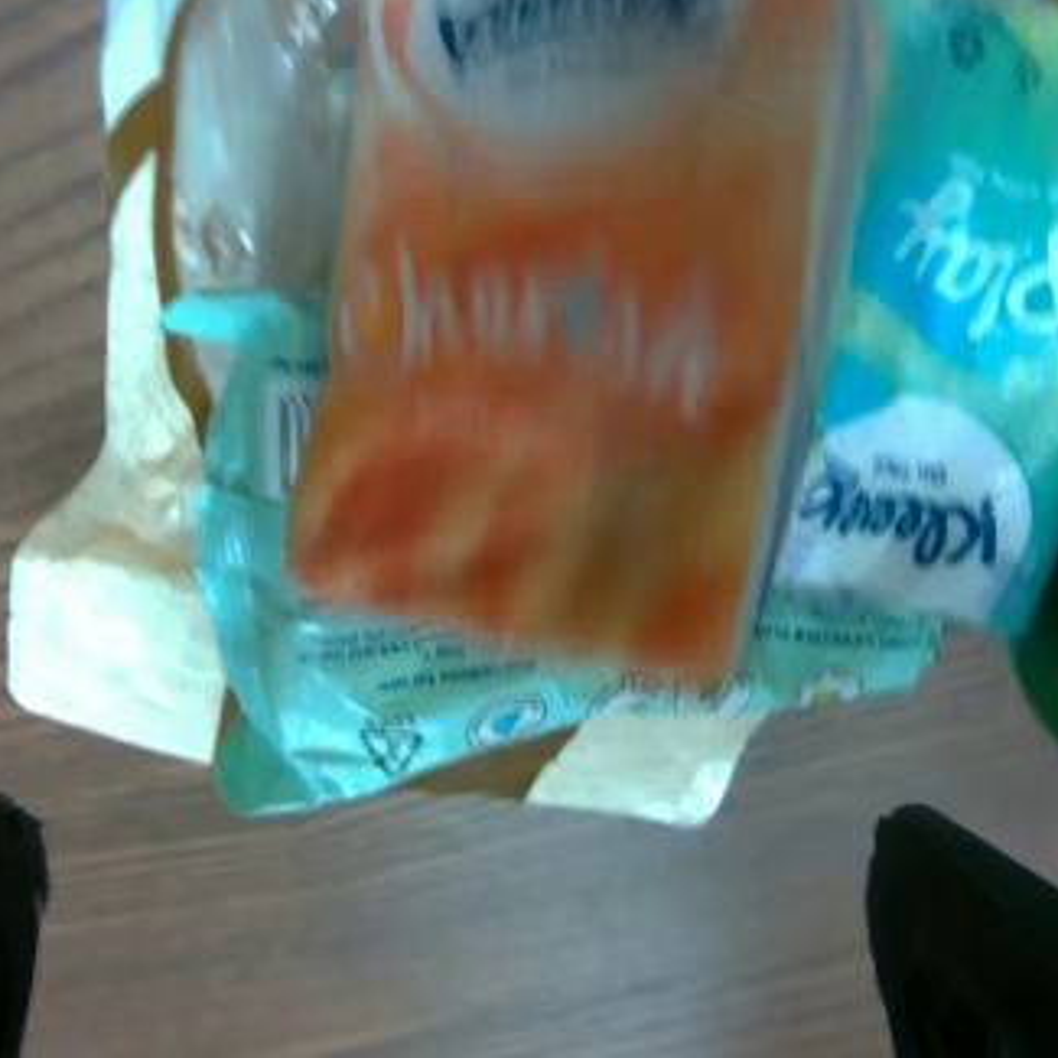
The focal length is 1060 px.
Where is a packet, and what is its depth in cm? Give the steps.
Pixel: (1043, 115)
Edge pixels: (922, 610), (1048, 8)
Size in pixels = sqrt((1048 - 922)^2 + (610 - 8)^2) = 615 px
True size: about 7.3 cm
Distance = focal length * true size / size in pixels = 1060 * 7.3 / 615 = 12.6 cm
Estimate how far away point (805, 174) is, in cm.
9.7
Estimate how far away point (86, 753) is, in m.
0.24
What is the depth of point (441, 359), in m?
0.11
